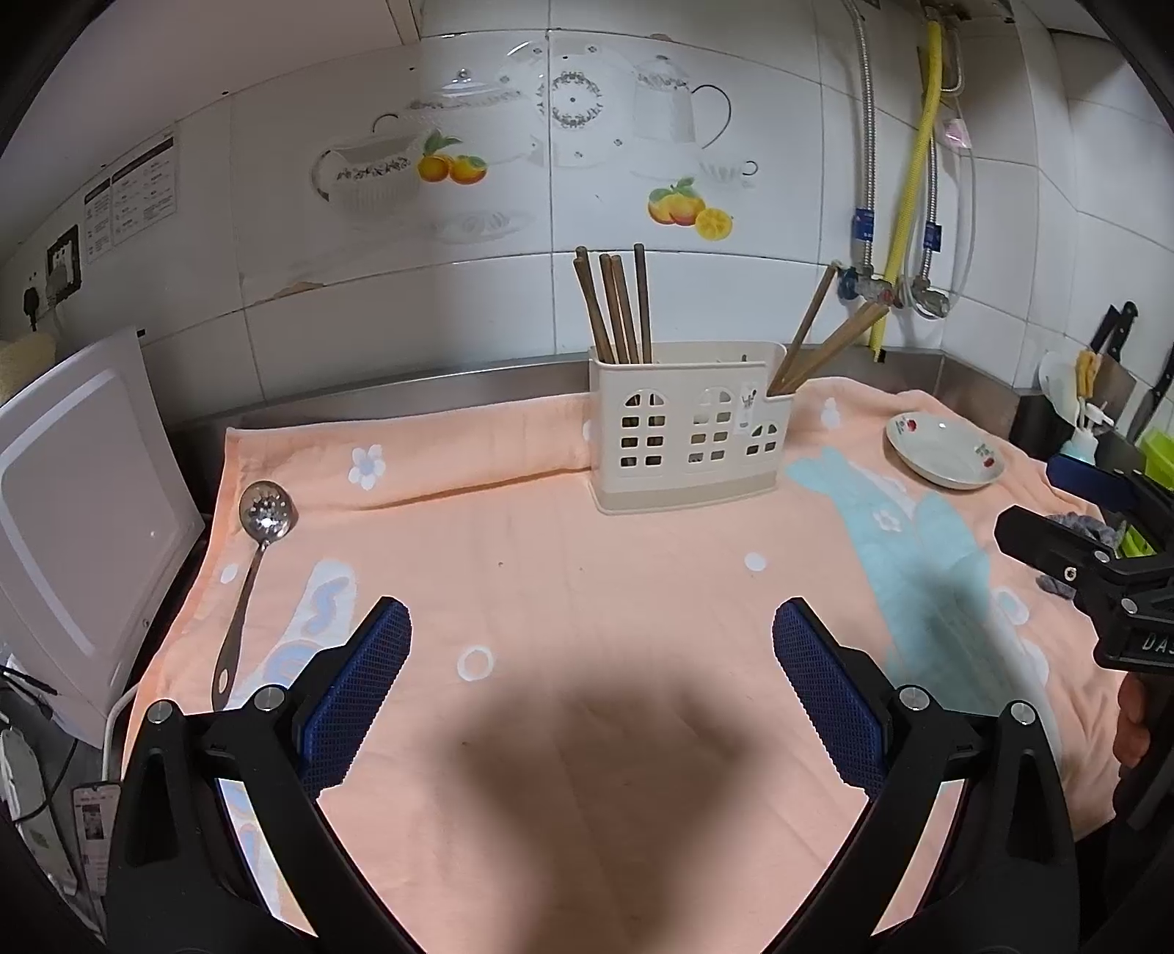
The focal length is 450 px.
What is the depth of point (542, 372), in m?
0.438
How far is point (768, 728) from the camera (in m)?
0.226
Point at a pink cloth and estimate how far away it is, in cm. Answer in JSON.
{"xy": [637, 783], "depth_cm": 20.3}
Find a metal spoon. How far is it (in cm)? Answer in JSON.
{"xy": [266, 511], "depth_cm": 37.1}
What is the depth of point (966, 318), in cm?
51.4
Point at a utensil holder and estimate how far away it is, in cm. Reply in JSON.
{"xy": [687, 428], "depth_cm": 38.0}
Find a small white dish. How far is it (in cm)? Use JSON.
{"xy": [947, 452], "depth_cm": 48.7}
